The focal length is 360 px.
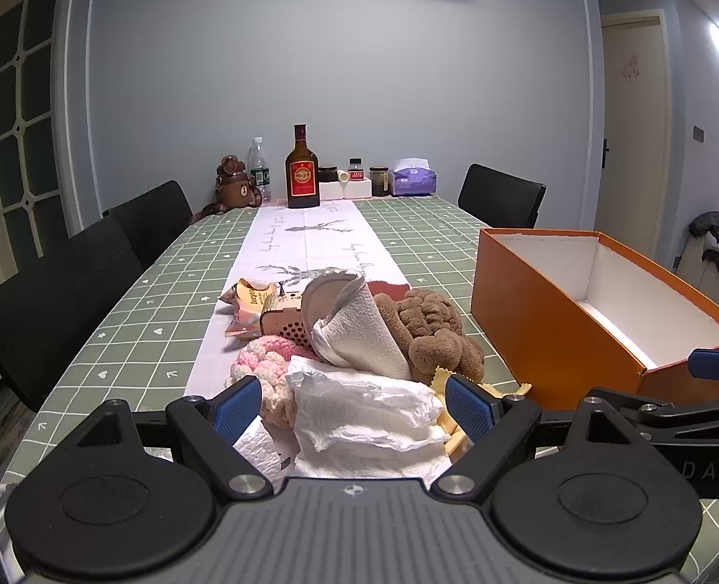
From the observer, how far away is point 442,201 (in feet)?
3.572

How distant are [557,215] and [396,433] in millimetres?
1497

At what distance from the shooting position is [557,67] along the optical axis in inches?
42.94

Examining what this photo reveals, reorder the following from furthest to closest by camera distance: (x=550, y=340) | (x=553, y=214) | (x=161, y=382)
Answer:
(x=553, y=214)
(x=161, y=382)
(x=550, y=340)

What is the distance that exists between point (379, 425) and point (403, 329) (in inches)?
4.40

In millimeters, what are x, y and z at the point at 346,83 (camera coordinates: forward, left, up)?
(1042, 42, 696)

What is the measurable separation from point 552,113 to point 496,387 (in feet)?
4.478

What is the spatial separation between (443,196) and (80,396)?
1.248 metres

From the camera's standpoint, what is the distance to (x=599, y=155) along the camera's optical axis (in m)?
1.279

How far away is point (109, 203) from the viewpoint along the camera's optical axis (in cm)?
105.0

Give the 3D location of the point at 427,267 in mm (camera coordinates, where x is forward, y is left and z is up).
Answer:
(609, -118, 42)

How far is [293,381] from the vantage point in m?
0.245

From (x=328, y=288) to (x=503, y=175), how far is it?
0.802 meters

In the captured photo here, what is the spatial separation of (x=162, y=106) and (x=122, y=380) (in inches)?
40.88

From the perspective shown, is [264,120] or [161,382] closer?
[161,382]

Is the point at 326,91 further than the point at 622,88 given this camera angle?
No

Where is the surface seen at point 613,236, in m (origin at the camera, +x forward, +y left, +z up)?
(2.239, -1.985, 0.438)

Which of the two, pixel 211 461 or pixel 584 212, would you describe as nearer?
pixel 211 461

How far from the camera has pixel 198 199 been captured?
3.669ft

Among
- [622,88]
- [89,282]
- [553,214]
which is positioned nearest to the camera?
[89,282]

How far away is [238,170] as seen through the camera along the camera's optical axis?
1.051 metres

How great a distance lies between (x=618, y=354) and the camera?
19.1 cm

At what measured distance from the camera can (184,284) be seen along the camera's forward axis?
1.859 ft
